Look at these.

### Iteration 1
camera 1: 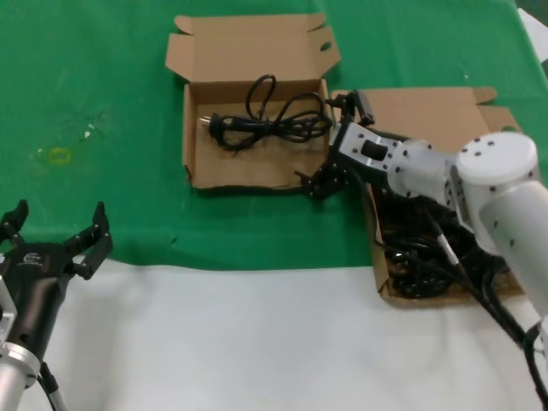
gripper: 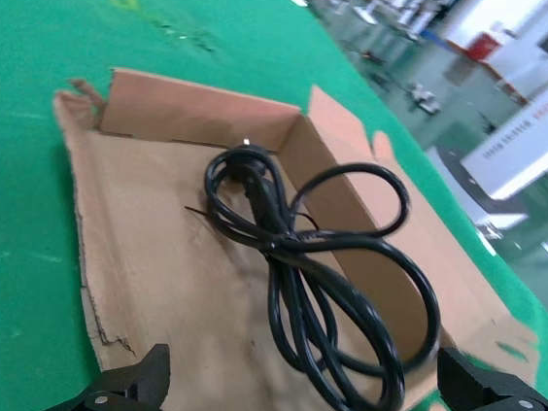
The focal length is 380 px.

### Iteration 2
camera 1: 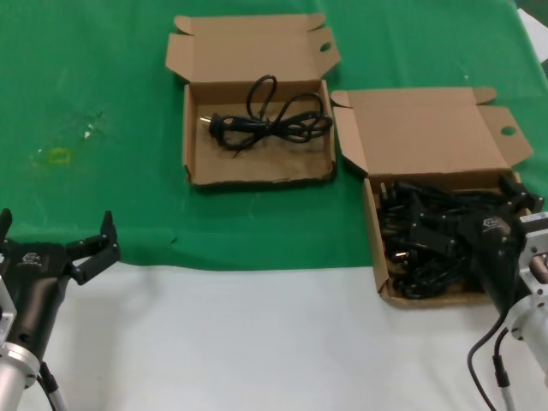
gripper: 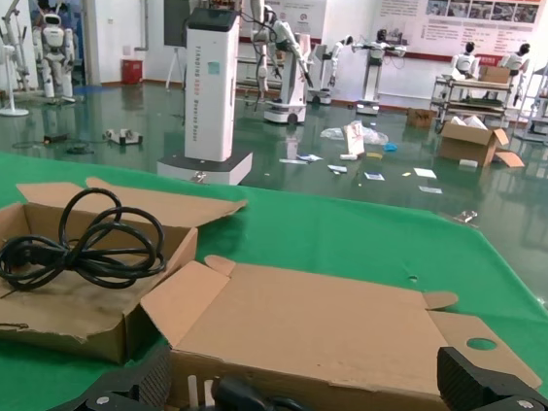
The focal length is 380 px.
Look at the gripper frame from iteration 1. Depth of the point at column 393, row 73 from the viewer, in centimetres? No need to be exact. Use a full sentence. The distance from the camera to the point at column 393, row 73 is 395 centimetres.
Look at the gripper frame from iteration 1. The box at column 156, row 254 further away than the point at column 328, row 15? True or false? False.
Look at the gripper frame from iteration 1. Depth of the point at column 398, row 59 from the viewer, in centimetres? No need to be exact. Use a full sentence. The point at column 398, row 59 lies at roughly 445 centimetres from the camera.
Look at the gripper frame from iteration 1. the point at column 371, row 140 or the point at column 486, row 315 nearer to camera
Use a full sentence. Of the point at column 371, row 140 and the point at column 486, row 315, the lower depth value goes to the point at column 486, row 315.
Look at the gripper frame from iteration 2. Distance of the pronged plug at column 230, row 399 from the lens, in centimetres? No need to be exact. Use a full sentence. The pronged plug at column 230, row 399 has a depth from the camera of 26 centimetres.
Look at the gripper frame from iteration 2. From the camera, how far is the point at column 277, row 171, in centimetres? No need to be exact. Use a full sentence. Seen from the camera, the point at column 277, row 171 lies at a depth of 357 centimetres.
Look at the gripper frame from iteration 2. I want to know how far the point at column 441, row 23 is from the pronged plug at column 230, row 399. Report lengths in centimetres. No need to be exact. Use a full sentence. The pronged plug at column 230, row 399 lies at a distance from the point at column 441, row 23 of about 735 centimetres.
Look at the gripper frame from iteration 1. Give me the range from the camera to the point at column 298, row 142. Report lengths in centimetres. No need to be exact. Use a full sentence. Along the camera's viewing axis, the point at column 298, row 142 is 37 centimetres out.
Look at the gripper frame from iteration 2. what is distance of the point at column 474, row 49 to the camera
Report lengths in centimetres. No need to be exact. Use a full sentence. In camera coordinates, the point at column 474, row 49 has a depth of 624 centimetres.
